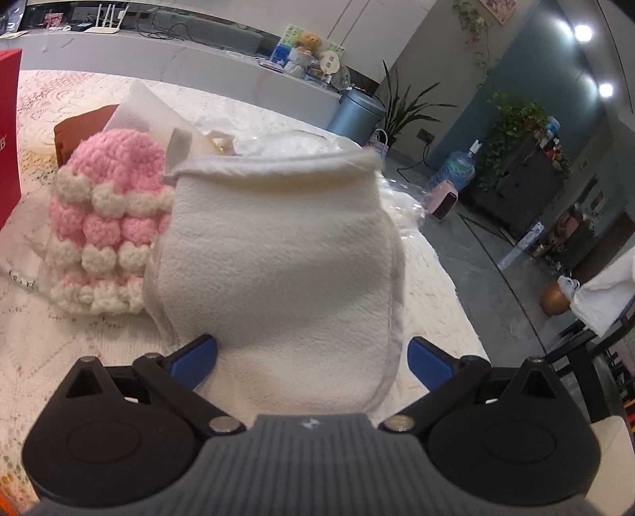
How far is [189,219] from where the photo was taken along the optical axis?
11.6 cm

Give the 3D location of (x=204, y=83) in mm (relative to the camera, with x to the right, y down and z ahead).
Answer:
(-557, -943, 1242)

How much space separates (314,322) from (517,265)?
267.4 centimetres

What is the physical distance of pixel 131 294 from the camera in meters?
0.133

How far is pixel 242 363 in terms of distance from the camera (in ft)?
0.460

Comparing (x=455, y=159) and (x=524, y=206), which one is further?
(x=524, y=206)

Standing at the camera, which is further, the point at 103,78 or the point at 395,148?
the point at 395,148

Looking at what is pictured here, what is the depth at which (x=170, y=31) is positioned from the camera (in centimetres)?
111.8

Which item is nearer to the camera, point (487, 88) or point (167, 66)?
point (167, 66)

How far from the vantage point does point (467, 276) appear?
141.9 cm

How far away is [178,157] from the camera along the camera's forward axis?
5.68 inches

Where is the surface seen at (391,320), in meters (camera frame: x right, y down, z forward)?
(0.038, 0.026, 0.141)

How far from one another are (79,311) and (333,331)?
13.2cm

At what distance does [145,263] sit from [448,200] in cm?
171.4

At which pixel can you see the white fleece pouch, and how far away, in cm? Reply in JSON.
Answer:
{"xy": [278, 258], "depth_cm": 12.4}

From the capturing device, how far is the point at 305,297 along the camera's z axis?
0.132m

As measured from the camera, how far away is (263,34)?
4.232ft

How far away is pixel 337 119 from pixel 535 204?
8.047 feet
